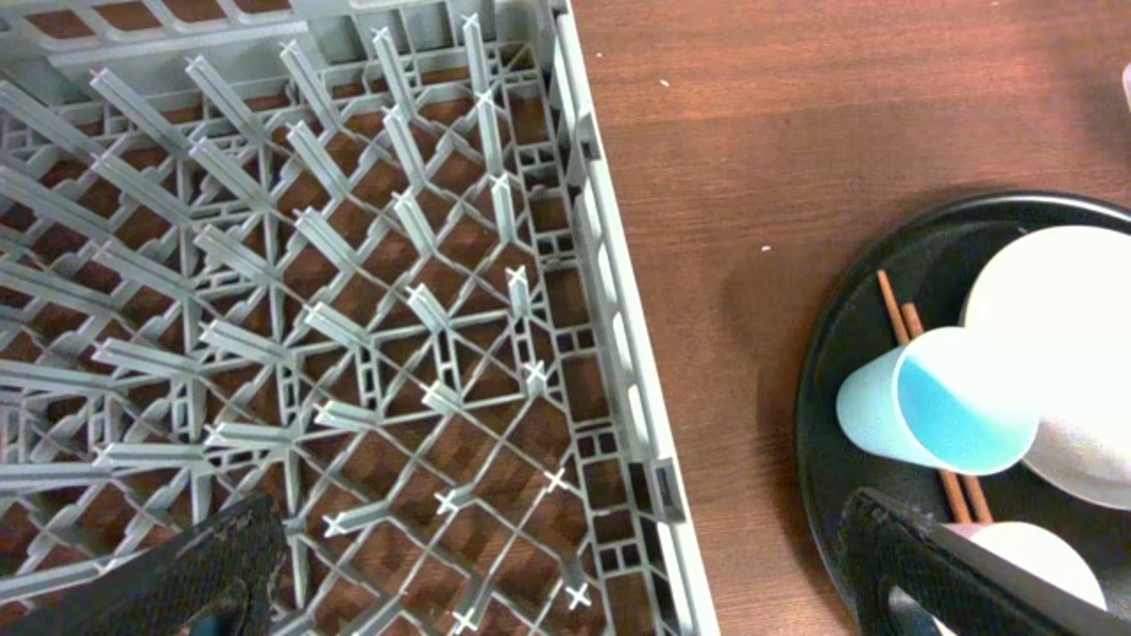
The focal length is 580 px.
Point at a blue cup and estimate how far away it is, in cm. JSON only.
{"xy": [937, 408], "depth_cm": 34.1}
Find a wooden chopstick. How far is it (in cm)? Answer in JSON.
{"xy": [951, 486], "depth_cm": 36.5}
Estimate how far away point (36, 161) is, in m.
0.392
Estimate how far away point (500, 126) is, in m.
0.413
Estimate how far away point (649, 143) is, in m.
0.428
